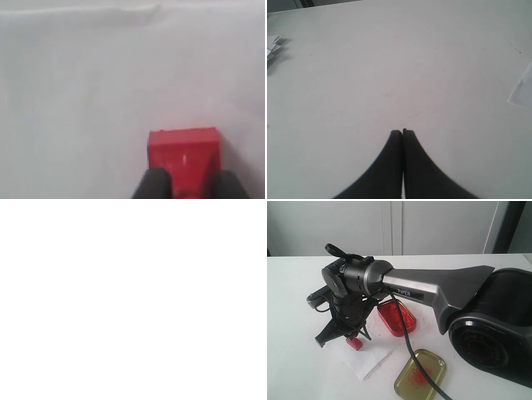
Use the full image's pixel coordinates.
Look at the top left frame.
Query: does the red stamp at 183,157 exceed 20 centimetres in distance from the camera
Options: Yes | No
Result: No
